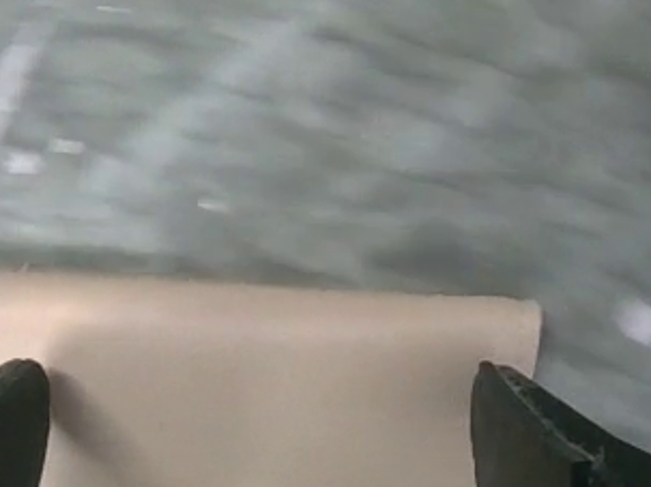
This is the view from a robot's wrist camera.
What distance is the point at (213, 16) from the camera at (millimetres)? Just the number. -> 159
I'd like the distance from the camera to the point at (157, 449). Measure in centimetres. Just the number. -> 15.7
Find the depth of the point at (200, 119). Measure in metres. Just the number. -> 0.162
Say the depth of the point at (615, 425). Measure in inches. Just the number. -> 6.3
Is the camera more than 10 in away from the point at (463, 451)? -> No
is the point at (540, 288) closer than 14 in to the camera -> Yes
